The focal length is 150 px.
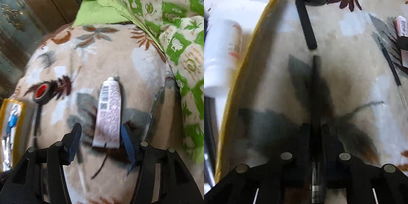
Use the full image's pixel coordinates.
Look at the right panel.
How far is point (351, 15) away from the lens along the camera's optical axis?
6.77 inches

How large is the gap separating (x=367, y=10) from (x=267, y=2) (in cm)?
15.4

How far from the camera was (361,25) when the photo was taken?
0.171 metres

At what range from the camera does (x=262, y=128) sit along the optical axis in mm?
119

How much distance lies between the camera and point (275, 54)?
13.8 centimetres

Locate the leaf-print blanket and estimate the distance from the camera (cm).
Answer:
[359,29], 16.9 cm

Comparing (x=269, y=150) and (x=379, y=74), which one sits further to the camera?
(x=379, y=74)

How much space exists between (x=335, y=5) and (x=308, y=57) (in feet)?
0.330

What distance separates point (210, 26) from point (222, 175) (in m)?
0.116

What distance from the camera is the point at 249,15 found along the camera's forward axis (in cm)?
13.7

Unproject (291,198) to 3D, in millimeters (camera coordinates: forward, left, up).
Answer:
(109, 14, -86)

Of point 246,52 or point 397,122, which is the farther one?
point 397,122

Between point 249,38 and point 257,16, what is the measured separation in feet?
0.104

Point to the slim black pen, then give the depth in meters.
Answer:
(316, 95), 0.136 meters

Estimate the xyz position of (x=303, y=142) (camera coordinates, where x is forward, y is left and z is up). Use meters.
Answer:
(0.095, 0.002, -0.027)

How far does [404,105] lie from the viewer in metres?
0.155

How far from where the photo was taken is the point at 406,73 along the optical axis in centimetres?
17.0

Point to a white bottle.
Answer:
(220, 57)

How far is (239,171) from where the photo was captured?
0.068m

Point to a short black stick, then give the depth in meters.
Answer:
(306,24), 0.149 meters
